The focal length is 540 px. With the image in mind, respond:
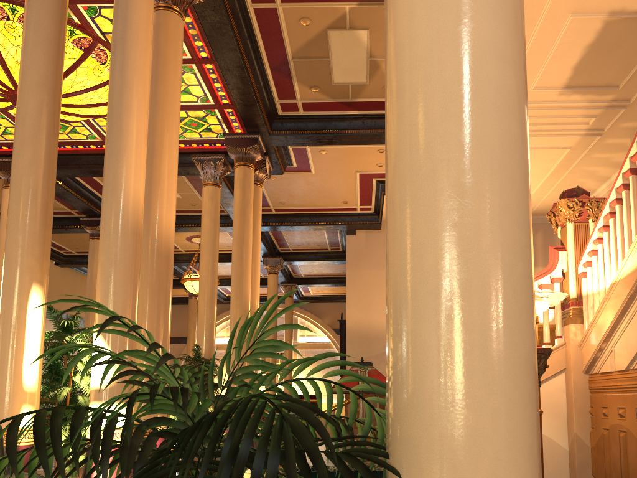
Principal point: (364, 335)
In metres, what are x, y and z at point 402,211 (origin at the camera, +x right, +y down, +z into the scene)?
(0.09, -0.28, 1.23)

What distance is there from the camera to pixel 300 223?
14.8m

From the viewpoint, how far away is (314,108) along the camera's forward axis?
9476 millimetres

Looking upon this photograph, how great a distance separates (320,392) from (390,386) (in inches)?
11.0

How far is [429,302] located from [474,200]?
0.24 metres

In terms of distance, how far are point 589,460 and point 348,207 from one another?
10.5 metres

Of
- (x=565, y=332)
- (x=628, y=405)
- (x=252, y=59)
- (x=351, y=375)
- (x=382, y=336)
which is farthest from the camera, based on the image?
(x=382, y=336)

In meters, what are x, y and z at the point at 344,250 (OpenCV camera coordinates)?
(-0.58, -2.86, 18.22)

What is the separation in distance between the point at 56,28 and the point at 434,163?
5.47m

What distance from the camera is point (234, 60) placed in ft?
25.0

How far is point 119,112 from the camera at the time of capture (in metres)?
4.82

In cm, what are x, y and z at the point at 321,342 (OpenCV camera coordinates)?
(-192, 32, 2657)

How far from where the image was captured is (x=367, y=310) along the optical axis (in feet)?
50.8

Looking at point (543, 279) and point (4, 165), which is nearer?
point (543, 279)

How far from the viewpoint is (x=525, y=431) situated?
3.74ft

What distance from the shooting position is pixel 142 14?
500cm

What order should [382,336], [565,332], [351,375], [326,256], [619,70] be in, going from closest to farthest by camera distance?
1. [351,375]
2. [565,332]
3. [619,70]
4. [382,336]
5. [326,256]

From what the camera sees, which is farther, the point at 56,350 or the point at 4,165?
the point at 4,165

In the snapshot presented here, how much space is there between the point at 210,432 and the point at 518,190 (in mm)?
913

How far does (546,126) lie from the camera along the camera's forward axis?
408 inches

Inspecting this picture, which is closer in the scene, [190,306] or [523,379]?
[523,379]

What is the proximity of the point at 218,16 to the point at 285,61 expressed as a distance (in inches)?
60.7

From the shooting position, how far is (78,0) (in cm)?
681
